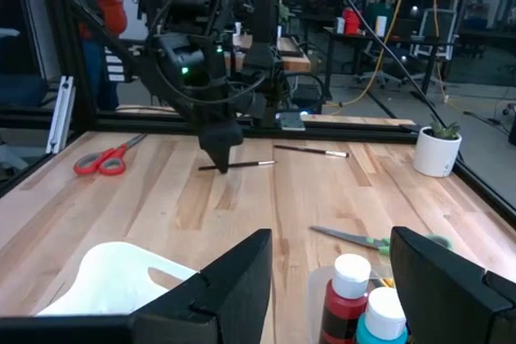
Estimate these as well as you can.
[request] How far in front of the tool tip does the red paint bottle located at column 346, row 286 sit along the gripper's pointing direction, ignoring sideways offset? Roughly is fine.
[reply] 11 centimeters
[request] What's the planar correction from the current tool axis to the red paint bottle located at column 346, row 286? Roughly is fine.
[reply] right 2 centimeters and down 9 centimeters
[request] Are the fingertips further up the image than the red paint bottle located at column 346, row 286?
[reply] yes
